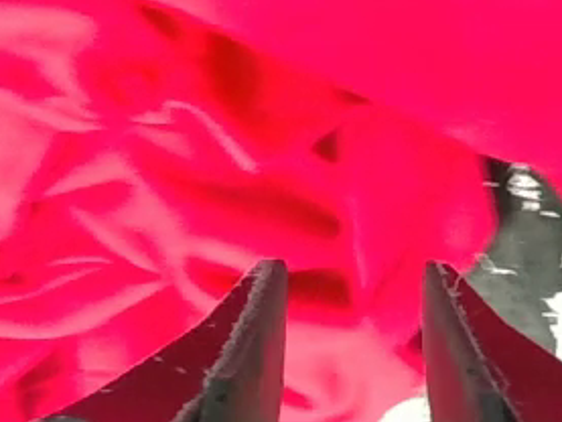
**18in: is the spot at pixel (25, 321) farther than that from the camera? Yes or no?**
No

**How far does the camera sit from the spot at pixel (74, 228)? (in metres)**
Around 0.237m

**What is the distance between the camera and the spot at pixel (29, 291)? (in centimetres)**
Around 24.5cm

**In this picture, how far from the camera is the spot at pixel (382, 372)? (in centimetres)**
Around 20.9cm

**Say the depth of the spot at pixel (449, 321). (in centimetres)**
Around 11.4cm

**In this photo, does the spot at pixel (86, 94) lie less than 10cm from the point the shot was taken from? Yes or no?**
No

